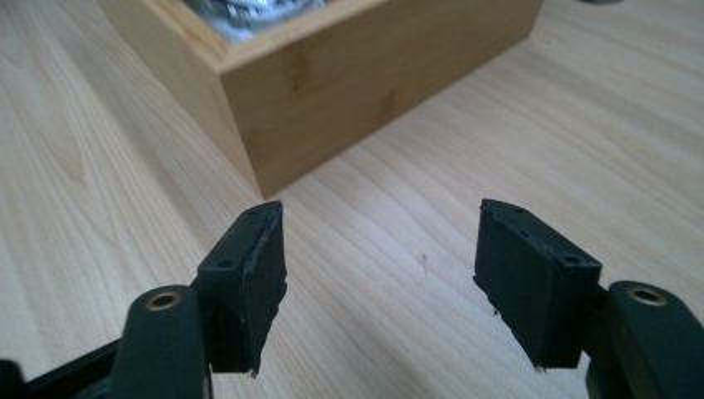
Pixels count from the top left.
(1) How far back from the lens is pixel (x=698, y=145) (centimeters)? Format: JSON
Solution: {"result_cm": 19.7}
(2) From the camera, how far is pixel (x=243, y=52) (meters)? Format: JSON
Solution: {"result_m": 0.128}
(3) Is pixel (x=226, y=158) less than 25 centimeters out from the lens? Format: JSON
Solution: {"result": true}
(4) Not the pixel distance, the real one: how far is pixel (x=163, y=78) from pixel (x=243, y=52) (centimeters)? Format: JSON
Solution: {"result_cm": 12.6}
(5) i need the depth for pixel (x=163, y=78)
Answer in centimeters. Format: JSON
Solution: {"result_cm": 22.4}
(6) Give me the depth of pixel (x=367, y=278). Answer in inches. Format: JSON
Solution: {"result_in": 6.1}
